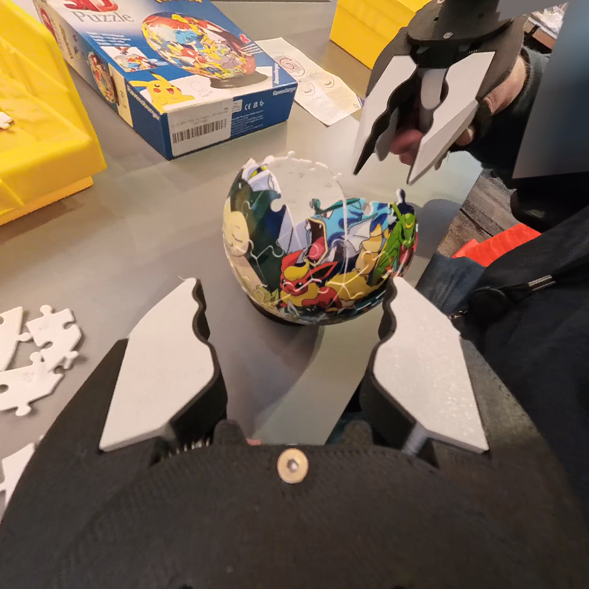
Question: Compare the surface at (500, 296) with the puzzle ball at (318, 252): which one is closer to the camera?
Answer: The puzzle ball at (318, 252).

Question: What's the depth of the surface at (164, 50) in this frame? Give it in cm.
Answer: 25.3cm.

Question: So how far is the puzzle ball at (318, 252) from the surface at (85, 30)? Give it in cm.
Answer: 32.1cm.

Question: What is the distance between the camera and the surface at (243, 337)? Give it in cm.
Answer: 20.0cm.

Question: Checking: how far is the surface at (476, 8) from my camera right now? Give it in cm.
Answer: 18.4cm.

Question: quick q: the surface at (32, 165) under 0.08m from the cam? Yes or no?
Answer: No.

